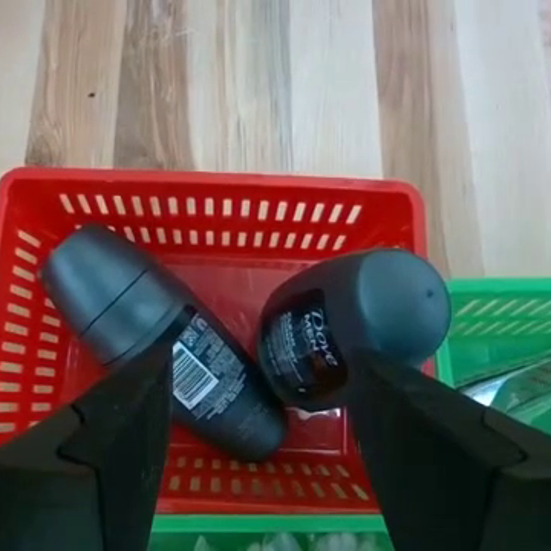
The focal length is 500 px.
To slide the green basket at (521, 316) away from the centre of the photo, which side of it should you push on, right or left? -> left
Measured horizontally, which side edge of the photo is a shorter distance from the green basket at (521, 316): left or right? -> right
